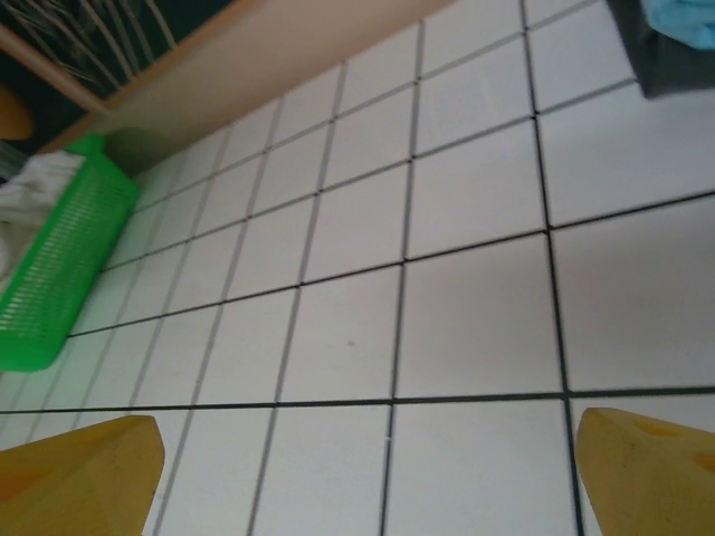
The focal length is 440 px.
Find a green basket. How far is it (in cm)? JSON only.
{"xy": [43, 298], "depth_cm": 55.7}
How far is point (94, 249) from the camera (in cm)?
62.2
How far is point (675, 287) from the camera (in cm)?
21.3
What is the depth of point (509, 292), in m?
0.262
